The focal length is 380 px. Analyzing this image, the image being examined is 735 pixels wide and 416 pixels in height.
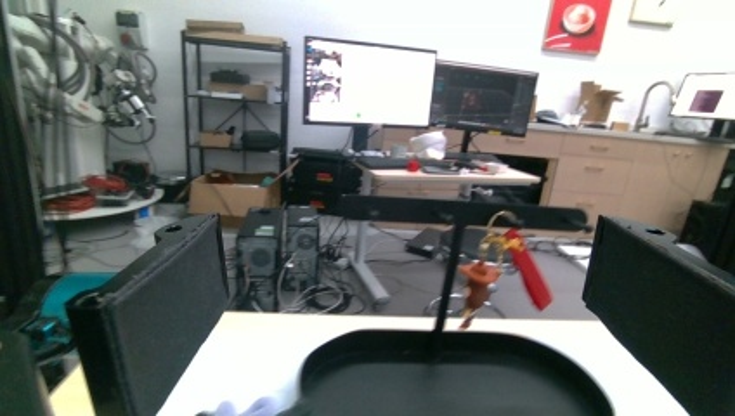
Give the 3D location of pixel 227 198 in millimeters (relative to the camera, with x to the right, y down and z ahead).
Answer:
(-889, -59, 2393)

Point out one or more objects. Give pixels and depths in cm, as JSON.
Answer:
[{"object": "keychain", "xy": [486, 278], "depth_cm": 36.1}, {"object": "tray", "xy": [449, 382], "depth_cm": 39.7}]

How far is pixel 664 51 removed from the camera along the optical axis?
307.6 centimetres

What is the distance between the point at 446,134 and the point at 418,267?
3.079ft

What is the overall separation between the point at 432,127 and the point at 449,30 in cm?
140.6

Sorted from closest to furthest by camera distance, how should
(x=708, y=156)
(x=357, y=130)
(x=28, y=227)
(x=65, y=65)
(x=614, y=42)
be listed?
1. (x=28, y=227)
2. (x=357, y=130)
3. (x=65, y=65)
4. (x=708, y=156)
5. (x=614, y=42)

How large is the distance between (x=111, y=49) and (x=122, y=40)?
0.621 feet

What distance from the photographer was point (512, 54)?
297.6 cm

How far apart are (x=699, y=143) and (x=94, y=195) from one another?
4.159 meters

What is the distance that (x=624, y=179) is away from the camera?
2.778m

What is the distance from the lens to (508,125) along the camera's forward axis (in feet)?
6.286

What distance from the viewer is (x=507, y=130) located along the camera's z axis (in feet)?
6.309

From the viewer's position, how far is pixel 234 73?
2.804 metres

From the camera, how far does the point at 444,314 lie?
0.403m

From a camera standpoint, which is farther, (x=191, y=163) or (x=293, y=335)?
(x=191, y=163)

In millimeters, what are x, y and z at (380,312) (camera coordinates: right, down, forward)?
(56, 465, 1668)

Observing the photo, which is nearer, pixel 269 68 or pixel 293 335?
pixel 293 335

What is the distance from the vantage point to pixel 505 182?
1.637 meters
